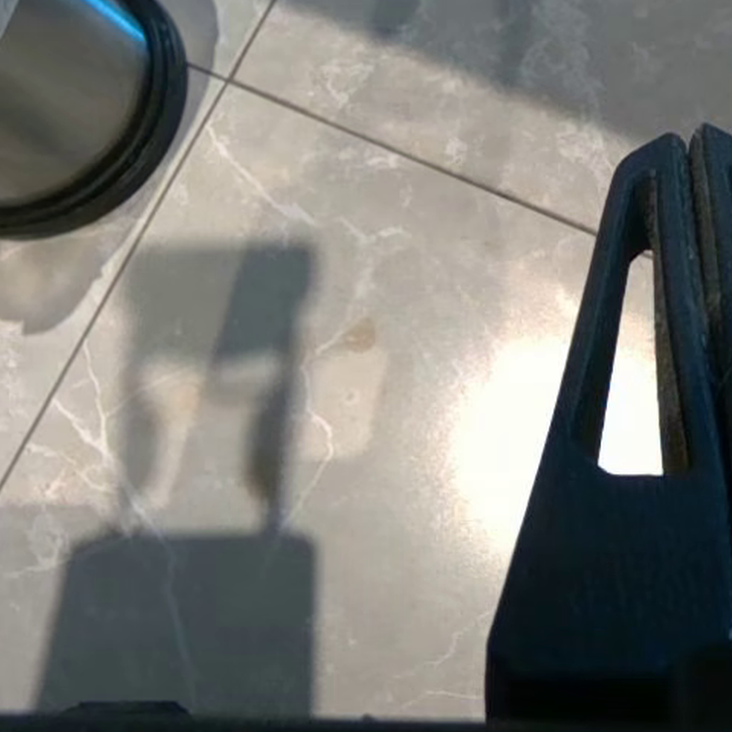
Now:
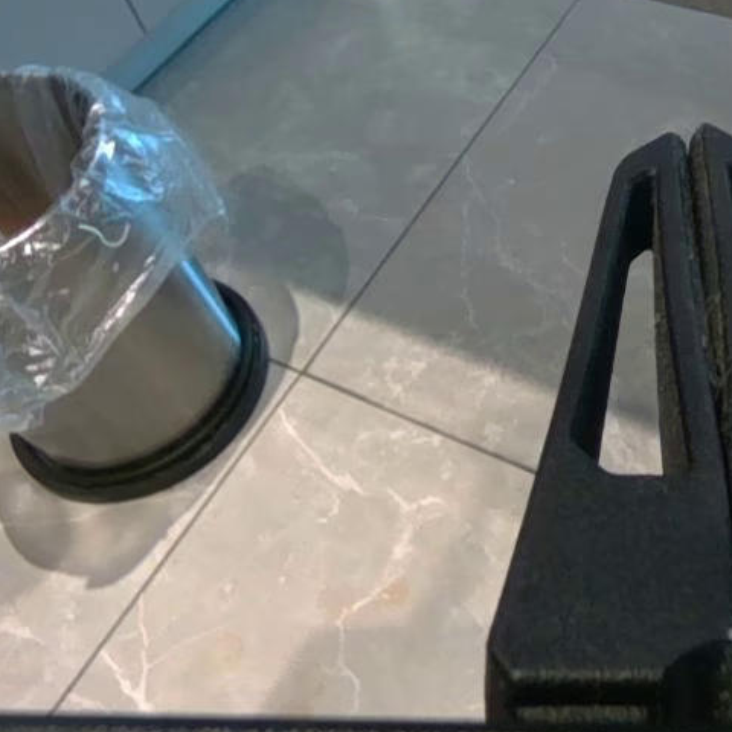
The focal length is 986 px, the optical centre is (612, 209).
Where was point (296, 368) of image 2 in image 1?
[221, 75]
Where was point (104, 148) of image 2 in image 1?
out of view
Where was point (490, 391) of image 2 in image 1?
[451, 99]
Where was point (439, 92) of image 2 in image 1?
out of view
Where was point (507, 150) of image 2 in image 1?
out of view
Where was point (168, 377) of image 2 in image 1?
[59, 109]
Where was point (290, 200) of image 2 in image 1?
out of view
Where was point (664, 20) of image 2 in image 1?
out of view
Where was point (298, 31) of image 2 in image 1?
out of view
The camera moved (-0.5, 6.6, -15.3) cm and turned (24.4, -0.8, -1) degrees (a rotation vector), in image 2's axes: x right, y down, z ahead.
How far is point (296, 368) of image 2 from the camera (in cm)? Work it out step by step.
In image 1: (221, 75)
Lens distortion: small
With the camera's turn undone = (221, 75) rotated by (-24.4, 0.8, 1) degrees = (223, 497)
Parallax in y = 497 - 368 = 129 px
Pixels from centre = 497 - 209 = 288 px
Depth = (focal length * move down - pixels from centre * move ahead) / parallax = (986 * 6.6 - 288 * (-15.3)) / 129 = (6507.6 - (-4406.4)) / 129 = 10914 / 129 = 84.6 cm
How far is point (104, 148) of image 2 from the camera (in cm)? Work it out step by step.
In image 1: out of view, so can't triangulate
Estimated depth ≈ 65.4 cm
